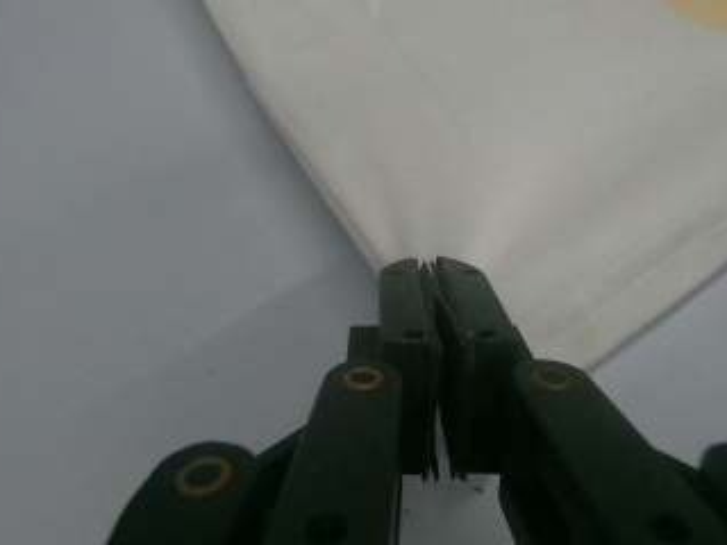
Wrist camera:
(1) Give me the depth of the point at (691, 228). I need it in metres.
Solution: 0.141 metres or so.
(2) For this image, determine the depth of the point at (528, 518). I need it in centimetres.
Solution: Somewhere near 6.6 centimetres.
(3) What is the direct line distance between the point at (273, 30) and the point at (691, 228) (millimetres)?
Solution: I'd say 143 millimetres.
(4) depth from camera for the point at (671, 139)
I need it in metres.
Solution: Approximately 0.160 metres.
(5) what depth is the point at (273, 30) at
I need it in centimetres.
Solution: It's 16.1 centimetres away.
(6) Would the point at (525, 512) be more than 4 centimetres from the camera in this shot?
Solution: yes
